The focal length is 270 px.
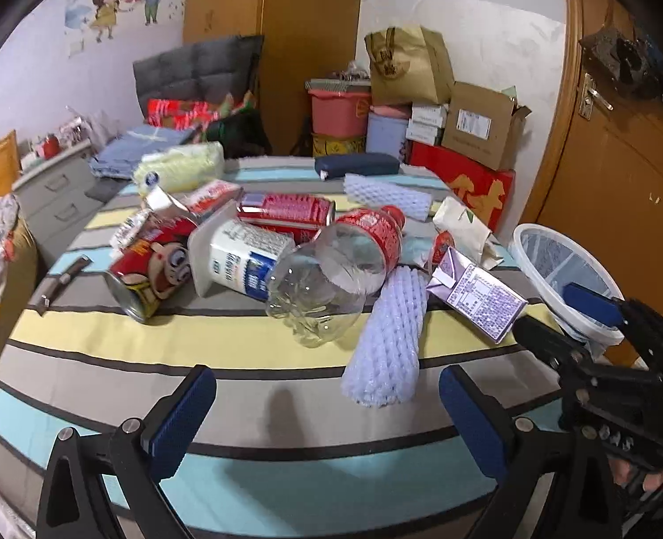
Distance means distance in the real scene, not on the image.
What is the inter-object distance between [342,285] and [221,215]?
103 millimetres

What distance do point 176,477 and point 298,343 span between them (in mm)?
116

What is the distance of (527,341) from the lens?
107 millimetres

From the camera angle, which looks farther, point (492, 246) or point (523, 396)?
point (492, 246)

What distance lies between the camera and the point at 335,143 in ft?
3.37

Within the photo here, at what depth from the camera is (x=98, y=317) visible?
166mm

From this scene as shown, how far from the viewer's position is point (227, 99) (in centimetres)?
63.4

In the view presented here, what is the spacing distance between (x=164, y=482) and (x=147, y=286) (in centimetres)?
12.8

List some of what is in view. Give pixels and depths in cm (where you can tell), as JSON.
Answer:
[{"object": "white foam net", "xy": [390, 337]}, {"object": "yellow tissue pack", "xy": [182, 168], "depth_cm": 32.6}, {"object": "purple carton", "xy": [478, 301], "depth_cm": 16.2}, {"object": "striped table", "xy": [226, 341], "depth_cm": 16.9}, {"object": "white milk carton", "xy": [244, 257], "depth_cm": 17.3}, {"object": "dark blue case", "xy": [357, 164], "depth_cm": 40.5}]

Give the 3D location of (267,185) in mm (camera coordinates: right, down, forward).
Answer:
(-91, -120, 367)

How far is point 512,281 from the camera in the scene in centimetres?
24.2

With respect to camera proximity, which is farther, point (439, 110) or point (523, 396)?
point (439, 110)

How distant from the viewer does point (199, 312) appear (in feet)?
0.61

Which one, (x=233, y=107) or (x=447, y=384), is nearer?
(x=447, y=384)

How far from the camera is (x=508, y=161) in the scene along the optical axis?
0.74 metres

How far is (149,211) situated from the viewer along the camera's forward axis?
0.627 ft

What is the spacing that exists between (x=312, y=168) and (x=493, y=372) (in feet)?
1.26

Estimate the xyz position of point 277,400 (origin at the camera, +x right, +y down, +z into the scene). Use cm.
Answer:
(-3.1, 7.4, 14.1)
